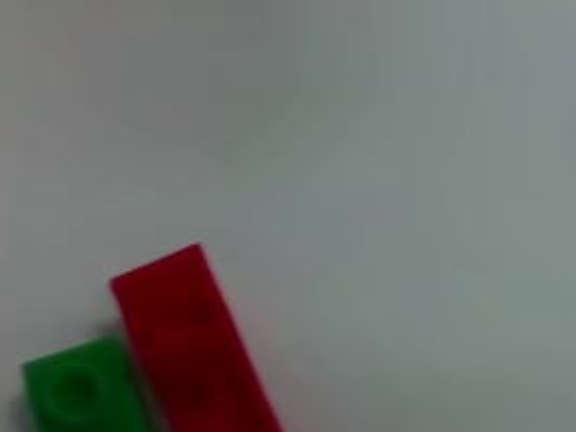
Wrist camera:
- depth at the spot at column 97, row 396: 7.6 inches
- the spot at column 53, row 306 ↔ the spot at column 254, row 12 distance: 2.3 inches
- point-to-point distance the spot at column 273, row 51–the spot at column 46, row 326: 2.3 inches
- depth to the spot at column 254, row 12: 8.7 inches
